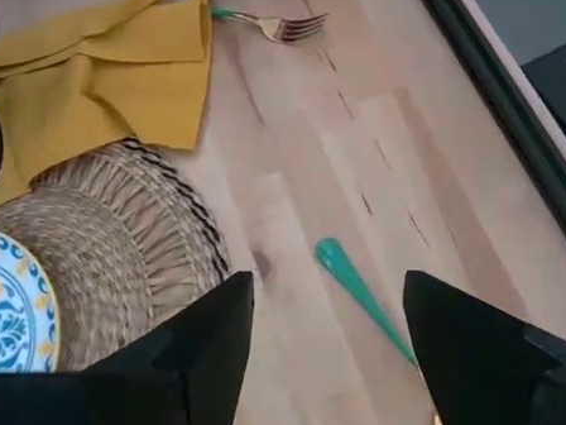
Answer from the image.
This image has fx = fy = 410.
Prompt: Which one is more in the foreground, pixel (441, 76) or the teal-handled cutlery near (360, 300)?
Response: teal-handled cutlery near (360, 300)

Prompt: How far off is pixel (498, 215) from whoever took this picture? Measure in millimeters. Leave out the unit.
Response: 316

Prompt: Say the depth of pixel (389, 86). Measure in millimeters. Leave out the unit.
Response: 361

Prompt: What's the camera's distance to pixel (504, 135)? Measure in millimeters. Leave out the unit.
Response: 334

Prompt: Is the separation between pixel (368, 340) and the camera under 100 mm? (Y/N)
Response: N

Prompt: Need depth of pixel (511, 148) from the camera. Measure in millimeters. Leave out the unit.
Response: 331

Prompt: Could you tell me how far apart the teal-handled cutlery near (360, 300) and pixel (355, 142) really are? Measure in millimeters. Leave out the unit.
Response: 132

